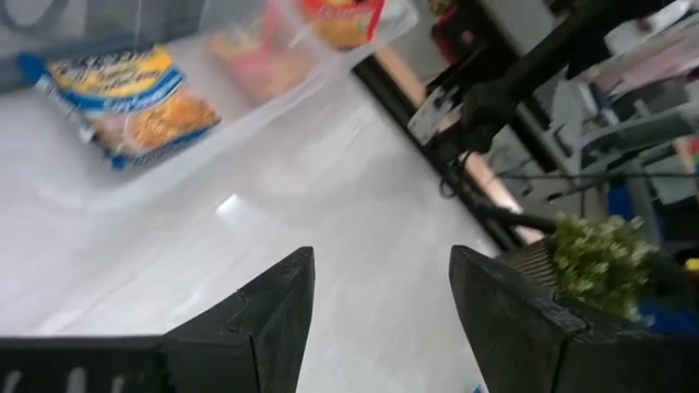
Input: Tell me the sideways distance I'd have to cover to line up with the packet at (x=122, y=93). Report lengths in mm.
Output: left by 220 millimeters
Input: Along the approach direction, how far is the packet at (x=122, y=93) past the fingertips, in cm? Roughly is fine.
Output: 24 centimeters
